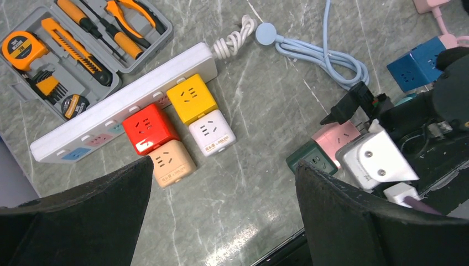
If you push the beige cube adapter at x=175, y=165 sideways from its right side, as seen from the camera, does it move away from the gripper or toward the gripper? away from the gripper
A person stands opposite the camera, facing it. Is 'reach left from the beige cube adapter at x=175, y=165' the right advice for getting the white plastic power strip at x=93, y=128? no
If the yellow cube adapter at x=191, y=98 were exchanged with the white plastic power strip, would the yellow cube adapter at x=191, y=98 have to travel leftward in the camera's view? yes
